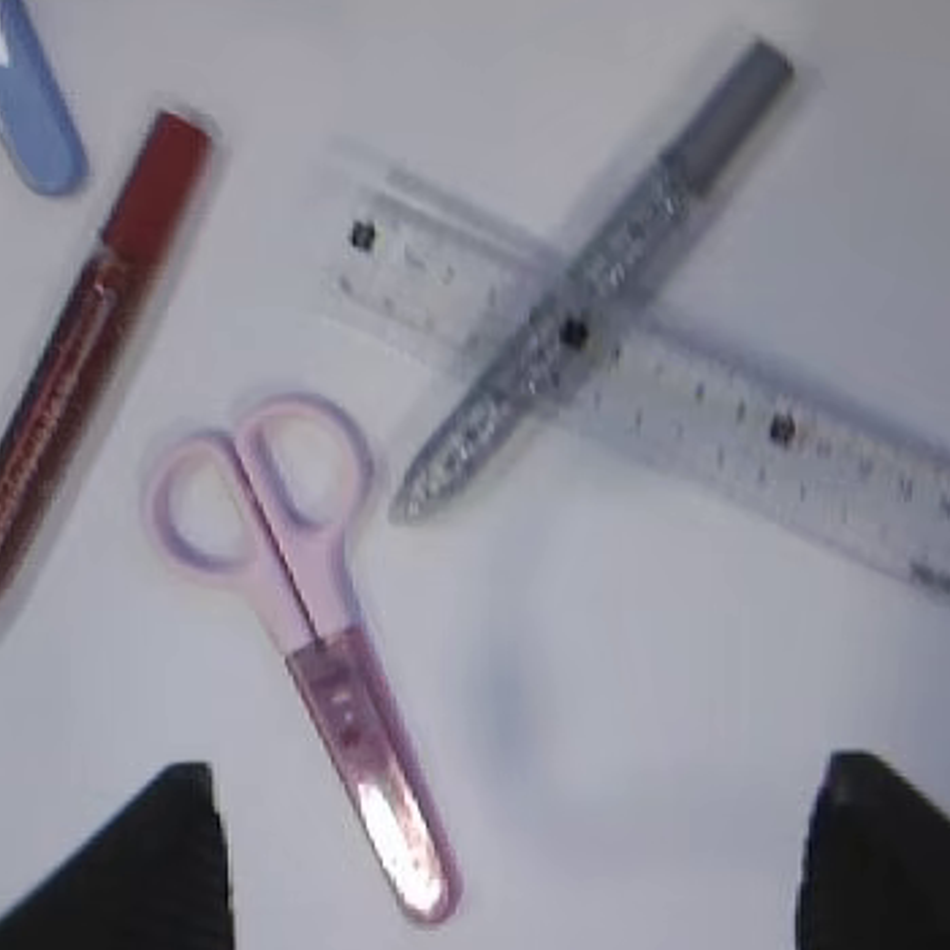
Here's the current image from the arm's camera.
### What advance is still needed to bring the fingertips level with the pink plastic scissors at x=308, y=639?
Still 17.1 centimeters.

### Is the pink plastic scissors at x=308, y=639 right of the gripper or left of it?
The answer is left.

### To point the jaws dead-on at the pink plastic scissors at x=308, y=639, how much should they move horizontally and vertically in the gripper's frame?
Move the gripper 4.4 centimeters to the left and 8.0 centimeters down.

